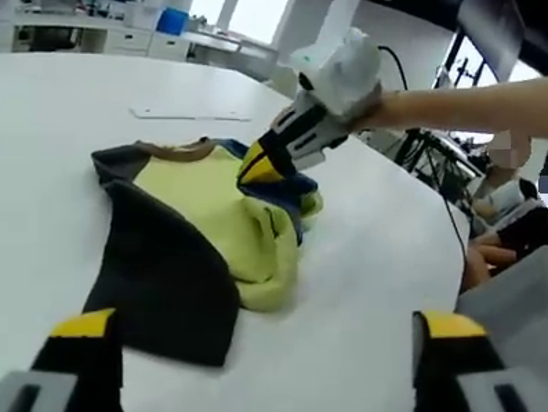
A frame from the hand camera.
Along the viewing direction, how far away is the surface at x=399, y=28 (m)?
roughly 4.270 m
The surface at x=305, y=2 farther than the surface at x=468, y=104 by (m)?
roughly 3.698 m
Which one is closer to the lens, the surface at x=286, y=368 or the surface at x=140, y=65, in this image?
the surface at x=286, y=368
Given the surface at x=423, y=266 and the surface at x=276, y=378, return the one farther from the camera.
the surface at x=423, y=266
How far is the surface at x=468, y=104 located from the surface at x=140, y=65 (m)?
roughly 0.928 m
